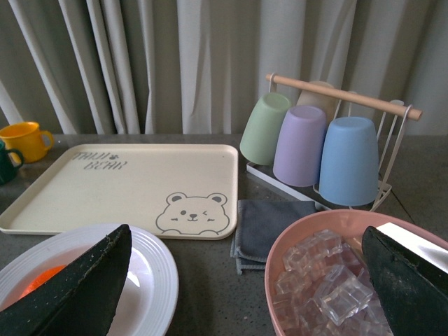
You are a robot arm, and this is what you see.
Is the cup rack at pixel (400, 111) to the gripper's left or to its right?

right

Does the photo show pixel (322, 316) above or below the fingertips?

below

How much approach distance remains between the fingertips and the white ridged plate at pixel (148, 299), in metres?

0.121

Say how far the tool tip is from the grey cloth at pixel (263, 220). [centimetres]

32.7

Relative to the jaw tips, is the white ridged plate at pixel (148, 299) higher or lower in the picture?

lower

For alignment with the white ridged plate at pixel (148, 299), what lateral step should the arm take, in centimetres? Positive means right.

-9.3

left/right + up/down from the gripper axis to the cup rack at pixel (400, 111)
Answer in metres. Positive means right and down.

0.220, 0.043

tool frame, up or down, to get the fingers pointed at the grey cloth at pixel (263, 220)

down

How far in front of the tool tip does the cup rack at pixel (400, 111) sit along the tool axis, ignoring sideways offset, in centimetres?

27.5

